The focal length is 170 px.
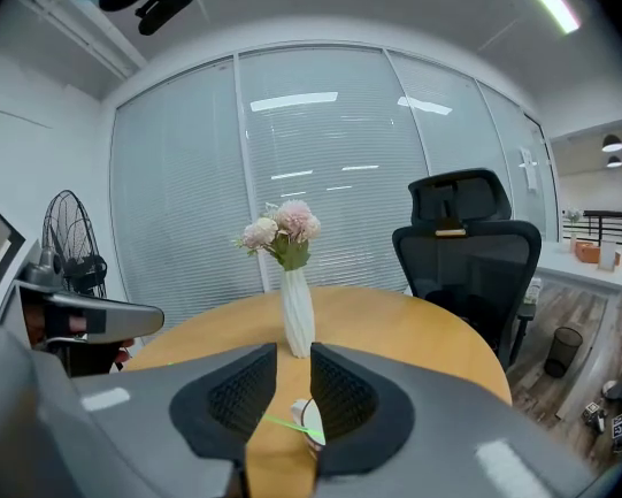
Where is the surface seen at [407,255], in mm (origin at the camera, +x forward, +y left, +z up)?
(683, -401, -26)

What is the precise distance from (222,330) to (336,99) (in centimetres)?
134.7

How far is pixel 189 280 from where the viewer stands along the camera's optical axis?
894mm

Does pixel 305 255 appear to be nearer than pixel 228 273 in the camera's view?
Yes

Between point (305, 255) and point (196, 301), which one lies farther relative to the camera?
point (196, 301)

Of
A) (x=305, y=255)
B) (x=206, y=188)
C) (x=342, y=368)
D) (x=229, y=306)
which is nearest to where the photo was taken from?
(x=342, y=368)

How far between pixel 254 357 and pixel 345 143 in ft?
3.592

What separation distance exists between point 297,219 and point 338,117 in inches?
37.86

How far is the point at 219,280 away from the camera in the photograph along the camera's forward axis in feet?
2.997

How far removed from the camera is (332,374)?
81mm

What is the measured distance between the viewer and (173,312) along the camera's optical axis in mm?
895

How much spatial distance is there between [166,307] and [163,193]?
2.448 ft

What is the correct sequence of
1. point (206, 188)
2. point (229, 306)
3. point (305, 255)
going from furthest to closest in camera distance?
point (206, 188) > point (229, 306) > point (305, 255)

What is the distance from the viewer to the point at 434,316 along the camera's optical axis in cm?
45.7

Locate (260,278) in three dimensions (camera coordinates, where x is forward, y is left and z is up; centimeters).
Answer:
(93.7, 28.2, -16.8)

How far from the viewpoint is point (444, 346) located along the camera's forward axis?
322mm

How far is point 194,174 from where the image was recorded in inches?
33.51

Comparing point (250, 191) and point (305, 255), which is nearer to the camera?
point (305, 255)

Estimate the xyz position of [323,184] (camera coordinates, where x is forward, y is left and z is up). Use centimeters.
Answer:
(92.7, -7.2, 35.2)

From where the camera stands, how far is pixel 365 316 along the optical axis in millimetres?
534

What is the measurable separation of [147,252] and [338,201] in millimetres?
1239

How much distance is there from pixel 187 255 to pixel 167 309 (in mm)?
428

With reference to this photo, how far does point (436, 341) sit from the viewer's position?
349 mm
